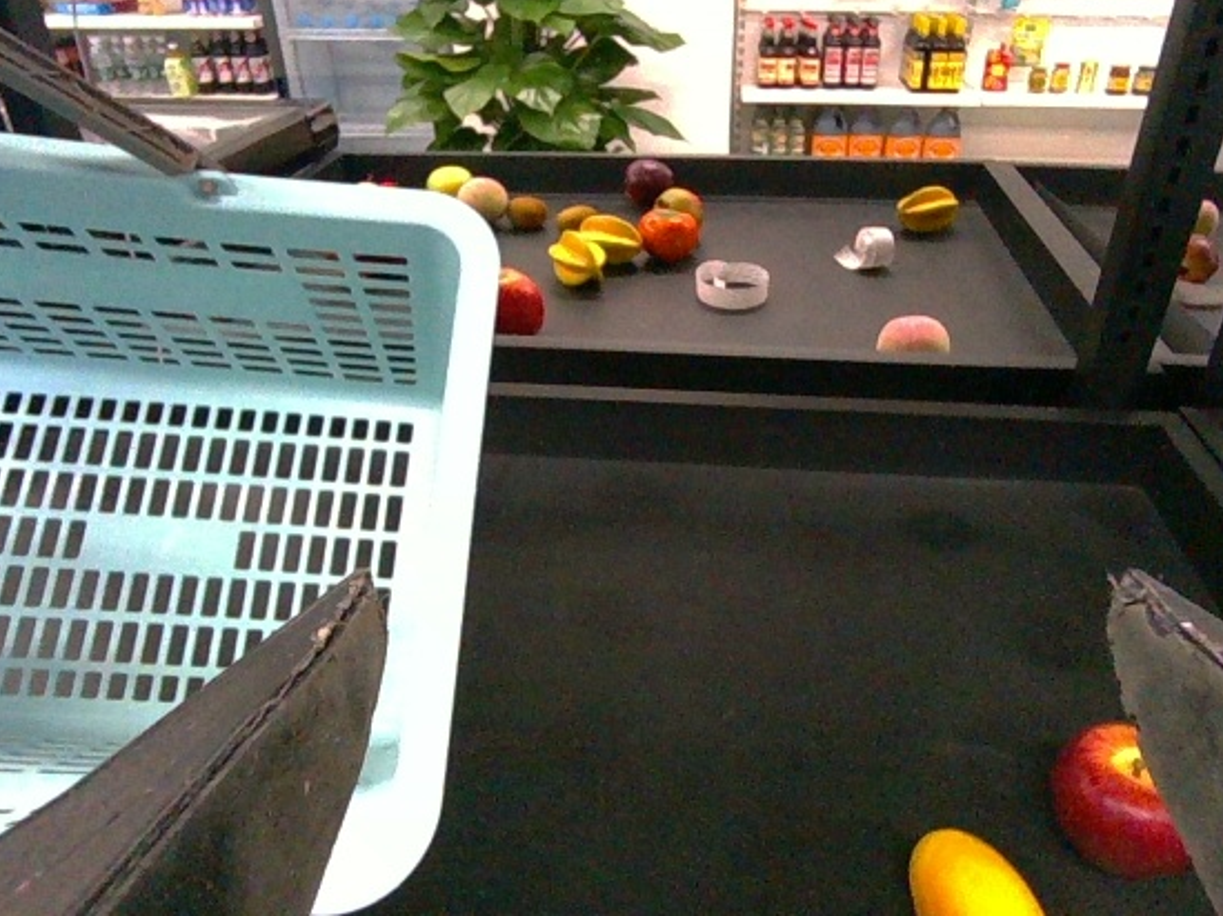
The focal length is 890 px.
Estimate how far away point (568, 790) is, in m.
0.558
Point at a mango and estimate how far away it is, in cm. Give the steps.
Pixel: (970, 879)
Edges: (908, 871), (1017, 871)
Span in the image = 1017 - 908 = 109 px
Actual span ≈ 5.7 cm
Depth = focal length × actual span / span in the image = 890 × 5.7 / 109 = 46.5 cm
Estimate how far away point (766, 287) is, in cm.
117.6
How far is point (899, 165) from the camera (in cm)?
150.1
